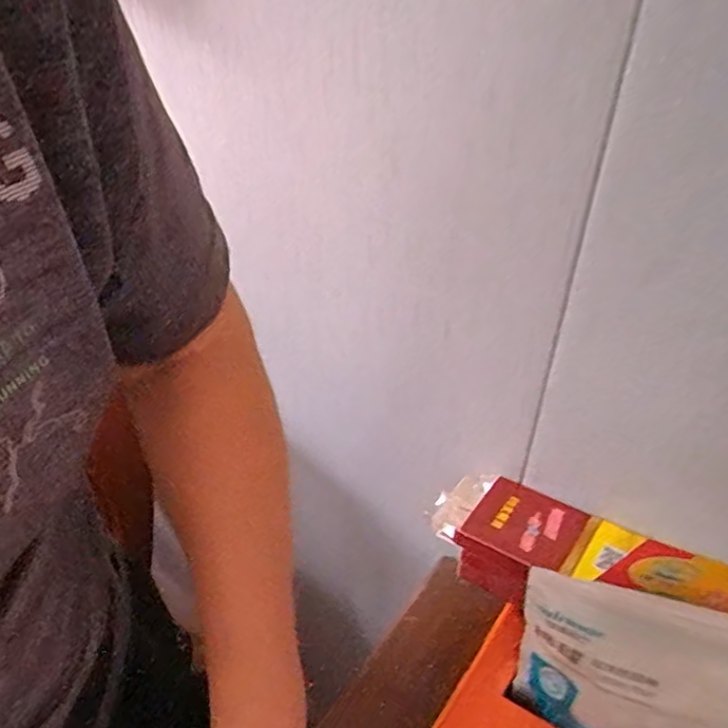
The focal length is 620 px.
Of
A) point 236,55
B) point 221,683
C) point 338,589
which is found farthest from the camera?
point 338,589

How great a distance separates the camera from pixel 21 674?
234 mm

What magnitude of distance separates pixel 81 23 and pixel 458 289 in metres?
0.305

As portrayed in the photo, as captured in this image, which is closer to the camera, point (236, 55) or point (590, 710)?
point (590, 710)

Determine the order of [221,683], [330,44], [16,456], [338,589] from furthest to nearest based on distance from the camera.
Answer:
[338,589], [330,44], [221,683], [16,456]

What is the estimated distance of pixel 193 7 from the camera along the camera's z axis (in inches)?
18.34

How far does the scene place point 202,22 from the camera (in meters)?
0.470

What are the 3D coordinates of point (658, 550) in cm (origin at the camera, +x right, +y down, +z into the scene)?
(15.2, 9.7, 32.1)

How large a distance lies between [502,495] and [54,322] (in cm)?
37.3

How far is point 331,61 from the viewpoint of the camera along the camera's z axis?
431mm

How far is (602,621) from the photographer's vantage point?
34.0 centimetres

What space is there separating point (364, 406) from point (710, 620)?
338 millimetres

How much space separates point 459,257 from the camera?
43.5 centimetres

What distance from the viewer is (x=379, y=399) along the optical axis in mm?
570

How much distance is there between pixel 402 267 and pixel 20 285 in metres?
0.322

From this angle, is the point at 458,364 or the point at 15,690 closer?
the point at 15,690

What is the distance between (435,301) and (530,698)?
0.959 ft

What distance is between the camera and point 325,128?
456 mm

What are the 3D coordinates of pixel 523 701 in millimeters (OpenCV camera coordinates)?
(113, 239, 416)

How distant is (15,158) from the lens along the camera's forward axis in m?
0.174

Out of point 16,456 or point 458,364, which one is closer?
point 16,456

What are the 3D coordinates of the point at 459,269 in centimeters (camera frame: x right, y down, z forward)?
(6.3, -6.1, 44.1)

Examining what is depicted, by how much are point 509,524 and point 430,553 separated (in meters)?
0.174
